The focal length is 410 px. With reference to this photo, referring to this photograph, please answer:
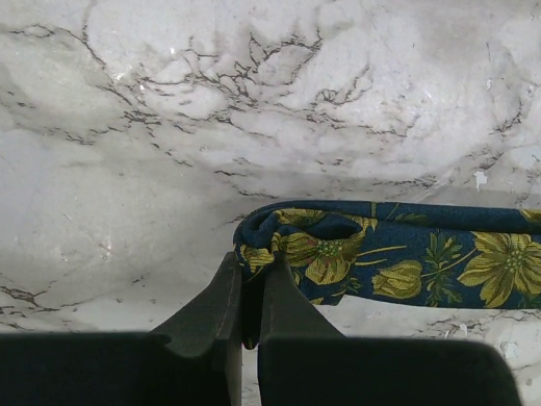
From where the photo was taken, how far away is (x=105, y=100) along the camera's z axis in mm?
167

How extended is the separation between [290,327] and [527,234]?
0.462ft

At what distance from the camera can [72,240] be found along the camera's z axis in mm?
173

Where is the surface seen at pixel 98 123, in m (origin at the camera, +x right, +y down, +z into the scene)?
(-0.070, -0.032, 0.168)

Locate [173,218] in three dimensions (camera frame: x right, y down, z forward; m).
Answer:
(-0.042, 0.007, 0.177)

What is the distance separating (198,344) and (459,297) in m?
0.144

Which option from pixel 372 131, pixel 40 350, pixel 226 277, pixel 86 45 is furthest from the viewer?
pixel 372 131

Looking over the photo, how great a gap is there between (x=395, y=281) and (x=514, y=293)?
5.7 cm

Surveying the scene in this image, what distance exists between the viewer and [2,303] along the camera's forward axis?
17.4 centimetres

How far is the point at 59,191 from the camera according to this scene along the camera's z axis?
0.170 meters

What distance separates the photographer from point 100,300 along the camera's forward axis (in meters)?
0.179

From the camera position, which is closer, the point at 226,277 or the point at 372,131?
the point at 226,277

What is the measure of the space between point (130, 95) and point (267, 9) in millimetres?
66

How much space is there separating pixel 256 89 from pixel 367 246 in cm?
8.0

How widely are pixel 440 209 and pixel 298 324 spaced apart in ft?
0.374

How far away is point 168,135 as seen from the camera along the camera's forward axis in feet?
0.564

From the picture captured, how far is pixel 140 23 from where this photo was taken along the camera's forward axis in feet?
0.537

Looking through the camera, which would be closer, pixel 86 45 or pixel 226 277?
pixel 226 277

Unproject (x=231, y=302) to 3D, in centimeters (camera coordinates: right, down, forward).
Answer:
(-0.9, 2.4, 9.8)

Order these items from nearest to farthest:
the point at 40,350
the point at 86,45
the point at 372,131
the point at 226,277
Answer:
the point at 40,350 < the point at 226,277 < the point at 86,45 < the point at 372,131

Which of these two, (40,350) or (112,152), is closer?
(40,350)

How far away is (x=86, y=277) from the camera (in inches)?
6.94

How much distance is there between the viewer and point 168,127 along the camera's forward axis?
171mm
